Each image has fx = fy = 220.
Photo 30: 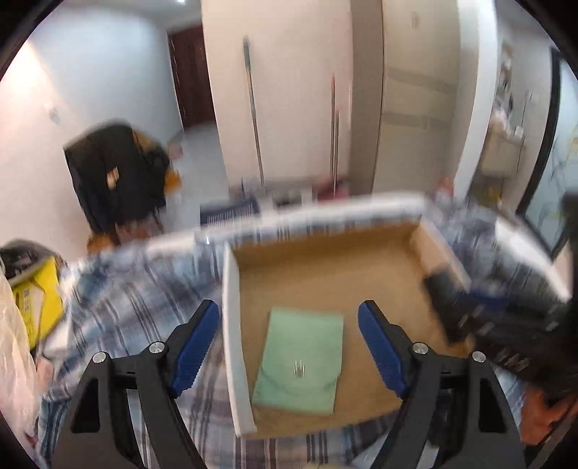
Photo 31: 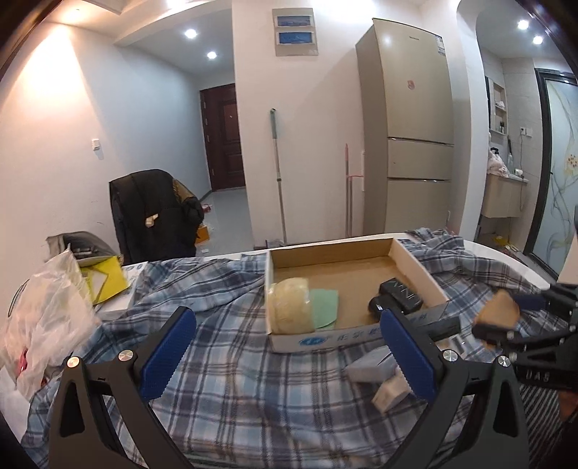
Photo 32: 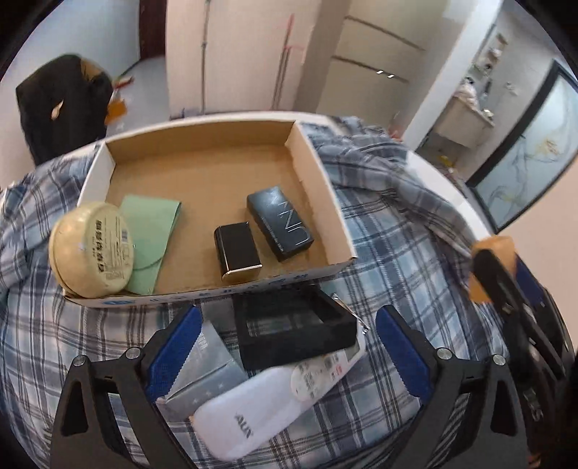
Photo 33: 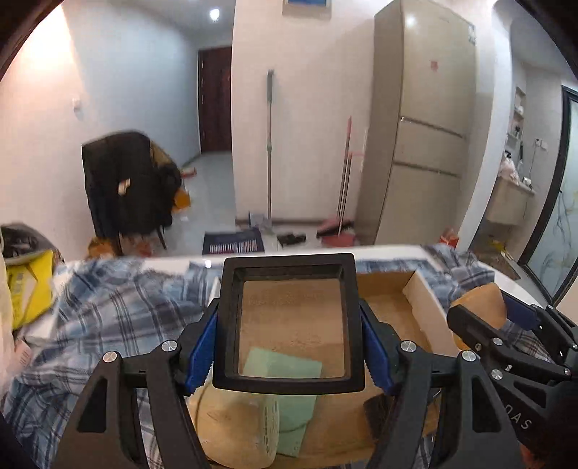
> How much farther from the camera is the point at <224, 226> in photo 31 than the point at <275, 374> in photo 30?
244.6 cm
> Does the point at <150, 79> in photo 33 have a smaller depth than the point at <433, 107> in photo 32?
nope
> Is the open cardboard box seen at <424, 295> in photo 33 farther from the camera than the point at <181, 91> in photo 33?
nope
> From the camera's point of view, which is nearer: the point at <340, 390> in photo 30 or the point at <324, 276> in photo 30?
the point at <340, 390> in photo 30
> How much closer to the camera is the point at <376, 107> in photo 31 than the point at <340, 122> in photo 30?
21.3 cm
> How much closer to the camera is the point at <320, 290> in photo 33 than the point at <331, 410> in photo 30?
3.7 cm
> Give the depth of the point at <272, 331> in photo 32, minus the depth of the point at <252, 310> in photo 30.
-4.9 cm
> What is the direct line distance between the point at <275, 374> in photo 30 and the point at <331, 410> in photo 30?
approx. 5.9 cm
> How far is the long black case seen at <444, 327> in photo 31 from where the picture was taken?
approx. 17.7 cm
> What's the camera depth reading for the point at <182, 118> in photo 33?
approx. 282.2 cm
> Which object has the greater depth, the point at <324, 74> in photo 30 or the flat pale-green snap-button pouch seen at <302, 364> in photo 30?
the point at <324, 74> in photo 30
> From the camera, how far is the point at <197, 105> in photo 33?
approx. 328.6 cm
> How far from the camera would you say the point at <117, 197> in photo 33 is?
approx. 99.4 cm
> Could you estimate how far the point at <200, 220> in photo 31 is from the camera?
approx. 141.2 cm
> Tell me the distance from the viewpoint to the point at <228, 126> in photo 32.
approx. 22.3 cm
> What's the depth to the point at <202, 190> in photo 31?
approx. 386.1 cm
